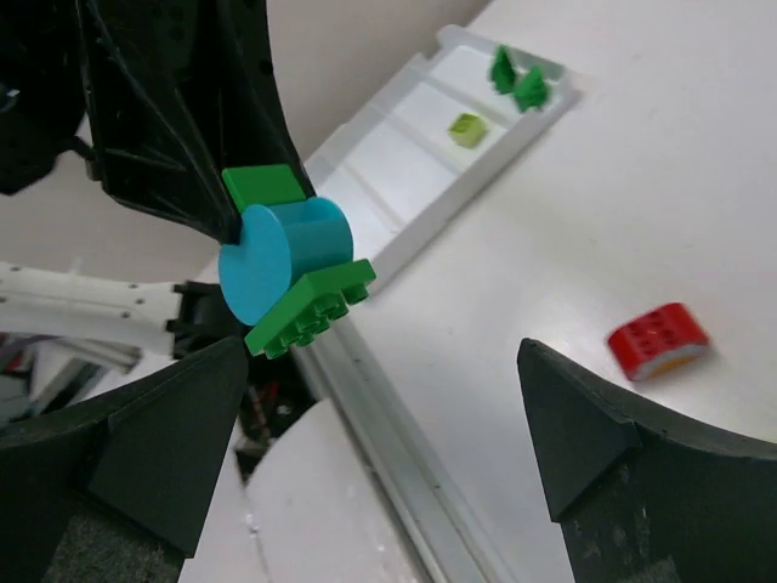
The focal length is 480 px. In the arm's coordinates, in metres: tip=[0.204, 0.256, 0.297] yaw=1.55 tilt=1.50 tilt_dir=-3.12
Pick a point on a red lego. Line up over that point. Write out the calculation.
Red lego: pixel (664, 339)
Spot straight below the gripper: (605, 502)
Error right in the image ≈ 0.073 m
Error up in the image ≈ 0.092 m
Image right, in the arm's axes = (cos(yaw), sin(yaw)) = (cos(1.55), sin(1.55)) = (0.021, 1.000)
Image up, in the arm's axes = (-sin(yaw), cos(yaw)) = (-1.000, 0.021)
Move = error right · image right + error up · image up = 0.073 · (0.021, 1.000) + 0.092 · (-1.000, 0.021) = (-0.090, 0.075) m
Goal = tip + move = (0.204, 0.256) + (-0.090, 0.075) = (0.114, 0.331) m
Length of the move = √((-0.090)² + 0.075²) = 0.117 m
Lined up before moving (within 0.02 m)? 0.117 ≥ 0.02, so no
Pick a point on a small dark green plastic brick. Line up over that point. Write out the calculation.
Small dark green plastic brick: pixel (251, 185)
Spot straight below the gripper: (605, 502)
Error right in the image ≈ -0.048 m
Error up in the image ≈ 0.076 m
Image right, in the arm's axes = (cos(yaw), sin(yaw)) = (cos(1.55), sin(1.55)) = (0.021, 1.000)
Image up, in the arm's axes = (-sin(yaw), cos(yaw)) = (-1.000, 0.021)
Move = error right · image right + error up · image up = -0.048 · (0.021, 1.000) + 0.076 · (-1.000, 0.021) = (-0.077, -0.046) m
Goal = tip + move = (0.204, 0.256) + (-0.077, -0.046) = (0.127, 0.210) m
Length of the move = √((-0.077)² + (-0.046)²) = 0.090 m
Lined up before moving (within 0.02 m)? 0.090 ≥ 0.02, so no
